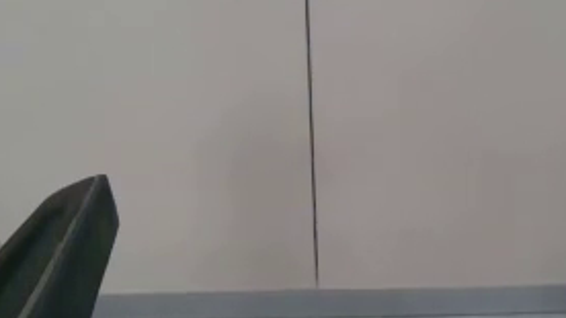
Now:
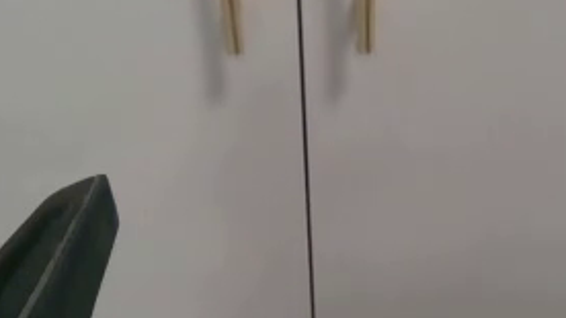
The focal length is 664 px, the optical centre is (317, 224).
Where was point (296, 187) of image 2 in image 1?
[300, 57]
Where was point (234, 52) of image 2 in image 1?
out of view
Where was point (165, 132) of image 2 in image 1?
[206, 11]
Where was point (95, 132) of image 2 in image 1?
[156, 10]
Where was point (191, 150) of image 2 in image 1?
[225, 26]
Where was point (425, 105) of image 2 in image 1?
out of view
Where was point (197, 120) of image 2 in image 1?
[230, 1]
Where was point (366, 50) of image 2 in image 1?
out of view
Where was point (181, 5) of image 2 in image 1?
out of view
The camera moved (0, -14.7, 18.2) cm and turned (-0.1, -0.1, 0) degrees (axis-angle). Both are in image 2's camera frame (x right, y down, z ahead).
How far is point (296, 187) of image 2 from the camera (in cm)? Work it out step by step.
In image 1: (300, 57)
Lens distortion: small
Corrected for the turn = (300, 57) rotated by (0.1, 0.1, 0) degrees = (301, 56)
Disparity in y = 56 - 187 = -131 px
Pixels from centre = 56 - 224 = -168 px
Depth = (focal length * move down - pixels from centre * move ahead) / disparity = (664 * (-14.7) - (-168) * 18.2) / (-131) = (-9760.8 - (-3057.6)) / (-131) = -6703.2 / (-131) = 51.2 cm
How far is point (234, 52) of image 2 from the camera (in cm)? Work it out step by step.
In image 1: out of view, so can't triangulate
Depth ≈ 41.5 cm
